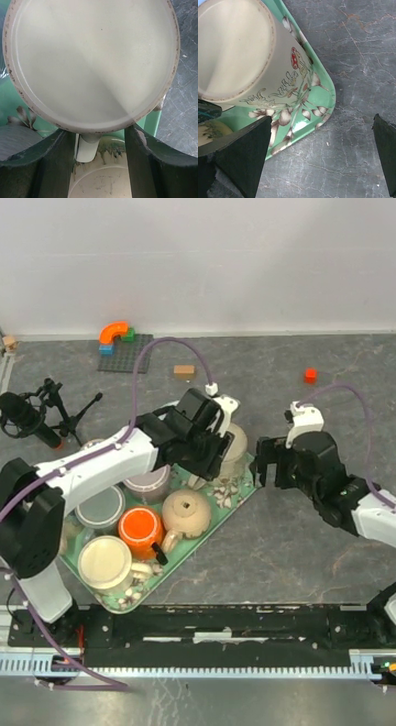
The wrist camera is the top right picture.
Robot, how far are your fingertips from the green flowered tray at 325,97?
9 centimetres.
